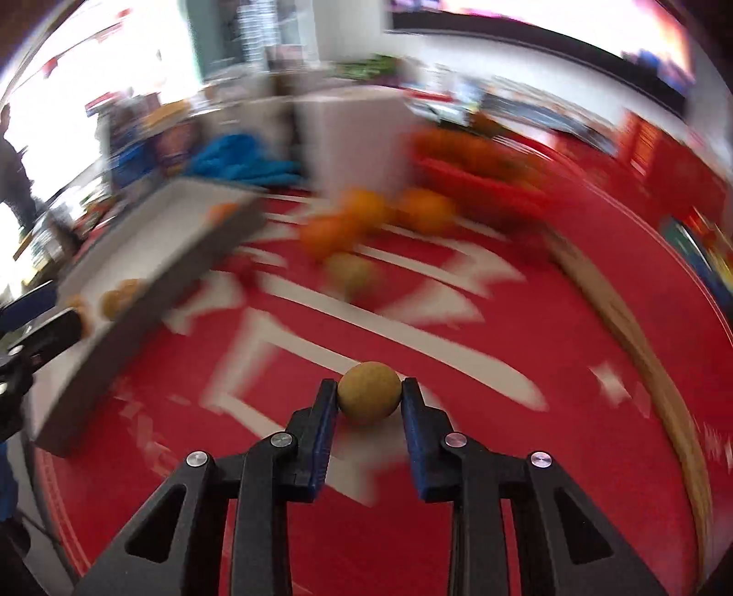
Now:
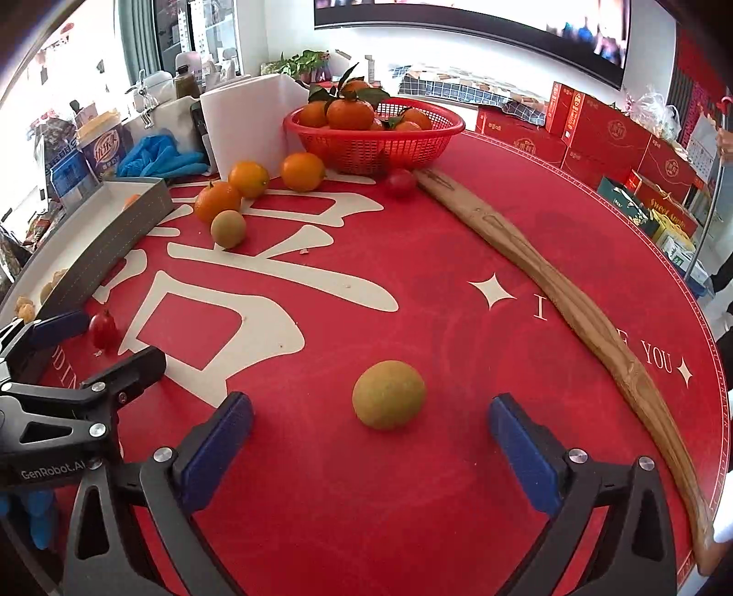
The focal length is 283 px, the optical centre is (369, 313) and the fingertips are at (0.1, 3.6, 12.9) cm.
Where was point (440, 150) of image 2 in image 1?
[567, 209]
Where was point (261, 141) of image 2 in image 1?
[375, 166]
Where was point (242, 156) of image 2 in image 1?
[354, 181]
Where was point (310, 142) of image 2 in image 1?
[442, 182]
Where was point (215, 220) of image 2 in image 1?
[333, 260]
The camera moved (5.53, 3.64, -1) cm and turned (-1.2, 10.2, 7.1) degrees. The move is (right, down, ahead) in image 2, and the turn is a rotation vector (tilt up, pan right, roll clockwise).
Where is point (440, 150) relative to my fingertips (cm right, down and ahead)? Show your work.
Same point in image 1: (567, 209)
Lens distortion: too large to triangulate
Depth by eye ≈ 21.6 cm
Right of the camera ≈ 6.3 cm
Down from the camera ≈ -14.5 cm
Offset = (right, down, depth) - fingertips = (6.3, -14.5, 21.6) - (0.1, 3.6, 12.9) = (6.2, -18.1, 8.7) cm
Between the fingers? no
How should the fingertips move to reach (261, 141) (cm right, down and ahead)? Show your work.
Same point in image 1: (375, 166)
Lens distortion: too large to triangulate
Depth by eye ≈ 20.2 cm
Right of the camera ≈ -9.5 cm
Down from the camera ≈ -15.0 cm
Offset = (right, down, depth) - fingertips = (-9.5, -15.0, 20.2) - (0.1, 3.6, 12.9) = (-9.6, -18.6, 7.3) cm
Between the fingers? no
